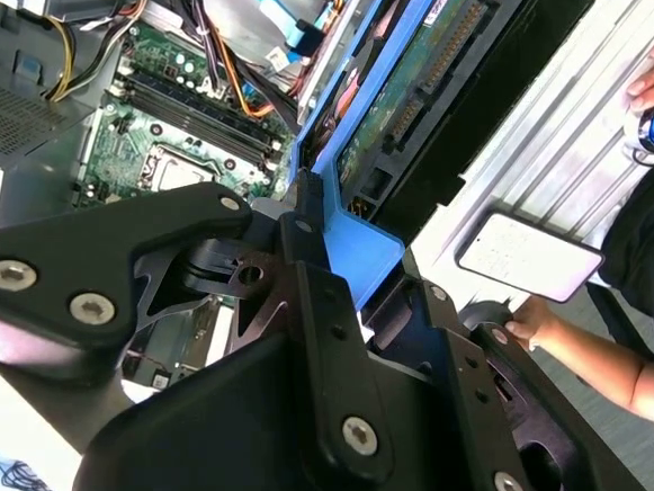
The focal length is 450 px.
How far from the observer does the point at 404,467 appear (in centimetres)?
7.0

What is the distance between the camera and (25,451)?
2.49 inches

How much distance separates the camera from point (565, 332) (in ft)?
2.201

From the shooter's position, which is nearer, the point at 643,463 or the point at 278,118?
the point at 278,118

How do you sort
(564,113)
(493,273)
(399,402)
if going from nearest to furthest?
(399,402) < (564,113) < (493,273)

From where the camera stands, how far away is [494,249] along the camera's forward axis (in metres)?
0.503

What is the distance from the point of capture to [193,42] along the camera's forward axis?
383 millimetres

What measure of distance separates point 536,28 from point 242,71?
0.895ft

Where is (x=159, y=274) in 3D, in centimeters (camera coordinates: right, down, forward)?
(-3.6, 0.6, 9.4)

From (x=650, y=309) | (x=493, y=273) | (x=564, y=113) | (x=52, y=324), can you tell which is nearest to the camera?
(x=52, y=324)

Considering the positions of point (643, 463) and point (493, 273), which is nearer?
point (493, 273)

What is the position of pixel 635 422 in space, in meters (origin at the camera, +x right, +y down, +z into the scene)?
(1.440, 0.829, 2.097)

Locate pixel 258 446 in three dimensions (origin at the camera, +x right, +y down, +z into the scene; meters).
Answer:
(-0.010, 0.028, 0.062)

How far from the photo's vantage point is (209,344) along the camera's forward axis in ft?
1.517

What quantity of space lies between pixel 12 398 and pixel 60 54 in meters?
0.423

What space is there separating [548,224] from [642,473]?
2.559 meters

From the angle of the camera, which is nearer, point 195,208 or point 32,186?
point 195,208

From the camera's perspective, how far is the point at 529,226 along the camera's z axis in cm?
49.1

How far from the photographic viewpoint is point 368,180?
0.433 ft

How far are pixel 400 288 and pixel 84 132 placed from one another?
1.291ft

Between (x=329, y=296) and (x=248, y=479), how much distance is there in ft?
0.131

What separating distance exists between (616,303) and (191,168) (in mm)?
914

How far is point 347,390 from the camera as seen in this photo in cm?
7.1
